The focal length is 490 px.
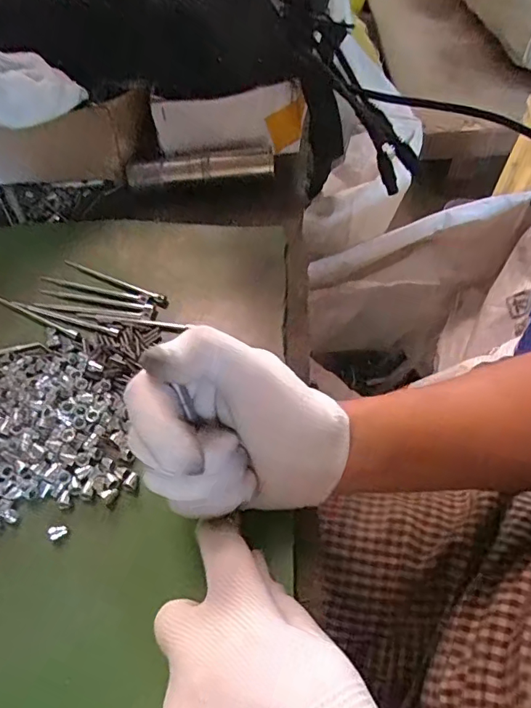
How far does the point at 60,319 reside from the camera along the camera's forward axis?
0.348 meters

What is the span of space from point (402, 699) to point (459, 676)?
0.211 ft

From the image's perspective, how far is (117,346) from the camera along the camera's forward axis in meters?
0.332

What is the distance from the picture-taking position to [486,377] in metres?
0.307

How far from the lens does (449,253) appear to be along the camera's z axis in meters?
0.637

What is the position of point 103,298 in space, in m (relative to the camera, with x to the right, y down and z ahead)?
(-0.118, -0.040, 0.355)

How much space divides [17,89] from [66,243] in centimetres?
10.6

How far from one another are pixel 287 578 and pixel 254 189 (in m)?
0.294

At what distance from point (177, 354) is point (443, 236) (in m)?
0.519

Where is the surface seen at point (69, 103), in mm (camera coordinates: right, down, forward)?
(-142, -181, 353)

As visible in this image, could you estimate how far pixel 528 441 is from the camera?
0.935 feet

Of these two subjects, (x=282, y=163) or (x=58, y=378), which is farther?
(x=282, y=163)

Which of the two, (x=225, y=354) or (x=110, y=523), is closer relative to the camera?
(x=225, y=354)

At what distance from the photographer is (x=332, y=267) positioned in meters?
0.565

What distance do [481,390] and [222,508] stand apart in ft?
0.567

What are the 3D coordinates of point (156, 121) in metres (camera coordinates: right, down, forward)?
(-0.087, -0.185, 0.388)

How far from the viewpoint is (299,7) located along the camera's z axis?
349mm

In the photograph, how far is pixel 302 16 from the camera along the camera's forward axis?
0.346 meters

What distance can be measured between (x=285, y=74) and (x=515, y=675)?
1.428 feet

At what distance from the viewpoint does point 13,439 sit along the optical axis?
0.295 metres

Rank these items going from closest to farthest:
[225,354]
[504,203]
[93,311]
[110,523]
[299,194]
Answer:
[225,354], [110,523], [93,311], [299,194], [504,203]

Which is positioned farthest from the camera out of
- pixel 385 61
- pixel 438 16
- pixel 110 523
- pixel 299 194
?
pixel 438 16

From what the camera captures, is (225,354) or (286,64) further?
(286,64)
